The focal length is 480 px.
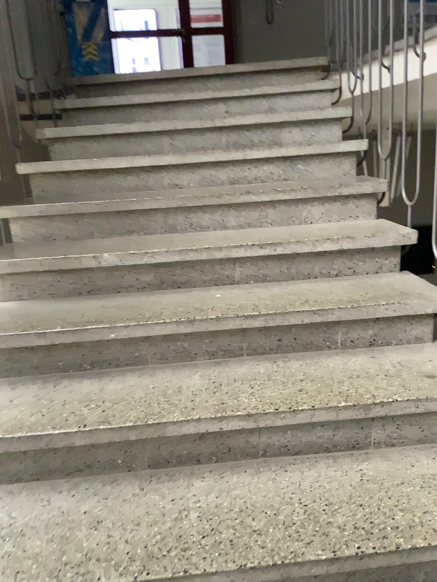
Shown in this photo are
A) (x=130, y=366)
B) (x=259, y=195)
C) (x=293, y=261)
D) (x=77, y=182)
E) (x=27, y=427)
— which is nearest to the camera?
(x=27, y=427)

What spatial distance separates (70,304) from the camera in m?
1.62

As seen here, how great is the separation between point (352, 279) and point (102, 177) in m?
1.27

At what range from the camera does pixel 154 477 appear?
1258 millimetres

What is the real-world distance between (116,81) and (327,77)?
4.17ft

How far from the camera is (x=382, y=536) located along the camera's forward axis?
1030 millimetres

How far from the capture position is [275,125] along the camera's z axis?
2510mm

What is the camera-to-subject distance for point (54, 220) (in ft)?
6.82

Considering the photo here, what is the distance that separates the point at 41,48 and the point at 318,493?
9.04 ft

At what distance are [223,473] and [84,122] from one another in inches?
83.2

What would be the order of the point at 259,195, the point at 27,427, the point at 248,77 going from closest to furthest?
the point at 27,427 < the point at 259,195 < the point at 248,77

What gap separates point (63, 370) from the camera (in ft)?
4.98

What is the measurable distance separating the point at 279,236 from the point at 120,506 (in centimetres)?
103

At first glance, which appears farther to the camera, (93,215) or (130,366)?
(93,215)

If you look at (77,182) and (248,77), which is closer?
(77,182)

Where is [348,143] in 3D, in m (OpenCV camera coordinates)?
(0.62, -0.67, 2.29)

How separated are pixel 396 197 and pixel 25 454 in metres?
1.57

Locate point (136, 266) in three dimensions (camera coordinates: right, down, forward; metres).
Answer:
(-0.29, -0.07, 1.76)

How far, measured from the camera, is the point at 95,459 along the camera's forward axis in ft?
4.17

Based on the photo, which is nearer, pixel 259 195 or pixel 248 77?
pixel 259 195

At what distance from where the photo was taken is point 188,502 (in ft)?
3.81

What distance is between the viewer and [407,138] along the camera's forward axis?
6.01 feet

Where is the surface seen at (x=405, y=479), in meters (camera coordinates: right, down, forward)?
(0.46, 0.48, 1.19)
